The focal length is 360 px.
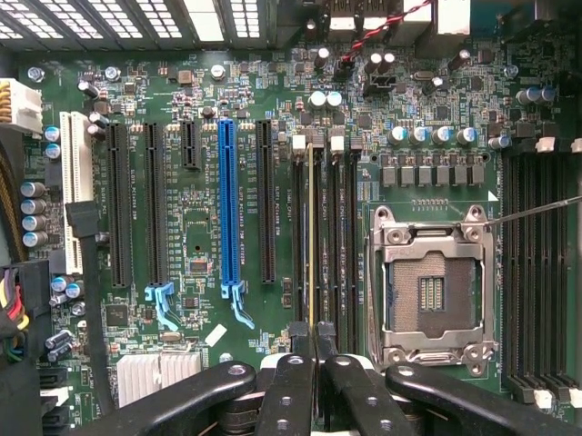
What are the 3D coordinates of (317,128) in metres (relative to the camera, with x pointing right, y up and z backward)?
(0.016, 0.054, -0.206)

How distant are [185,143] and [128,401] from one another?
0.483 ft

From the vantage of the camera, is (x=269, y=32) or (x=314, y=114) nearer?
(x=269, y=32)

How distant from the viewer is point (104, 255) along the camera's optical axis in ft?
0.669

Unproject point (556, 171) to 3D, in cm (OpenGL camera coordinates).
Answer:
(16.0, 3.1, -21.2)

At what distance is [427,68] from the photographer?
0.208m

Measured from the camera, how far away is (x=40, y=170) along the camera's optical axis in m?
0.200

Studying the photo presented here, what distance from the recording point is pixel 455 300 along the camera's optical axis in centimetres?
21.0

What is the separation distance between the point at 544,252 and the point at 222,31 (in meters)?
0.223

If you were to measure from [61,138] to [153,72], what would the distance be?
0.061 metres

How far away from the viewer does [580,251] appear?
21.6 cm

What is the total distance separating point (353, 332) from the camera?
20.9 cm

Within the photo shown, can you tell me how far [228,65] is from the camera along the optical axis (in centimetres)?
20.4

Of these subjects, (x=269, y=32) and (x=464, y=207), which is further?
(x=464, y=207)

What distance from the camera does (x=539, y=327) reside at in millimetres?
214

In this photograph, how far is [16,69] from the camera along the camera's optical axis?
19.8 cm

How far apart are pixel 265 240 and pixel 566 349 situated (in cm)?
19.4

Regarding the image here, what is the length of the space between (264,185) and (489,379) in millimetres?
180

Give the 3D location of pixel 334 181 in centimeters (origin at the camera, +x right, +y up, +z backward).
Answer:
(2.5, 2.4, -20.6)

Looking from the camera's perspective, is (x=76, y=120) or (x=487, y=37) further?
(x=487, y=37)

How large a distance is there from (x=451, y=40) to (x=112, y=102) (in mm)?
188
